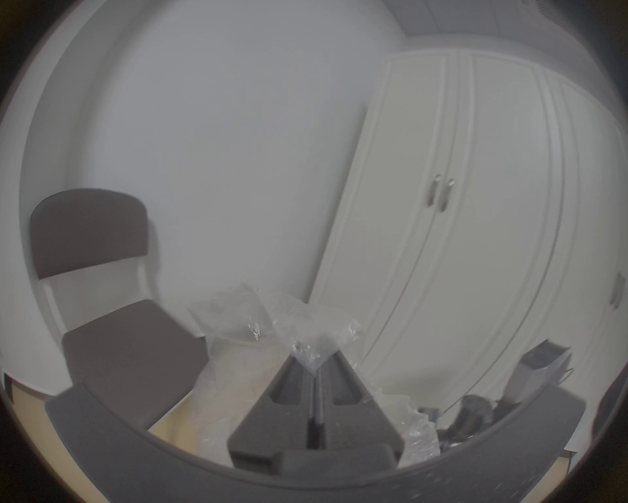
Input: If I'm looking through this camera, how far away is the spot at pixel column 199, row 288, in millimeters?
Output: 660 millimeters
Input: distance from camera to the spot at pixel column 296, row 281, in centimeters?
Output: 107.8 centimeters
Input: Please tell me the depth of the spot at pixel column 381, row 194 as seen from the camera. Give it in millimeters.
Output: 594 millimeters
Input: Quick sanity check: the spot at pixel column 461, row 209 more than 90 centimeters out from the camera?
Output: nope
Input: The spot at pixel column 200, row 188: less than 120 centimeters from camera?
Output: yep
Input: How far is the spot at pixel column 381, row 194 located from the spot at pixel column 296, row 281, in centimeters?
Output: 73.5 centimeters
